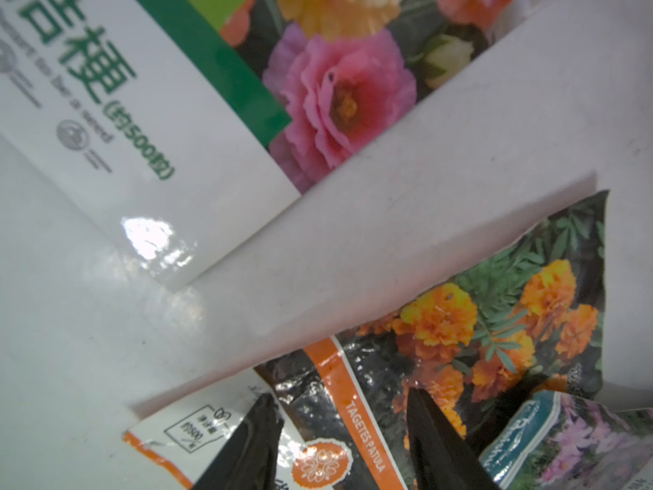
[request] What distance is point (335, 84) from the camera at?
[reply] around 66 mm
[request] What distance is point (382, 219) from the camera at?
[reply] around 80 mm
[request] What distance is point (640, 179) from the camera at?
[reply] around 95 mm
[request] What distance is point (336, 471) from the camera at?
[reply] around 103 mm
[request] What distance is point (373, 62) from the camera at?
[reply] around 66 mm
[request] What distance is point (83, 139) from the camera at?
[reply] around 59 mm
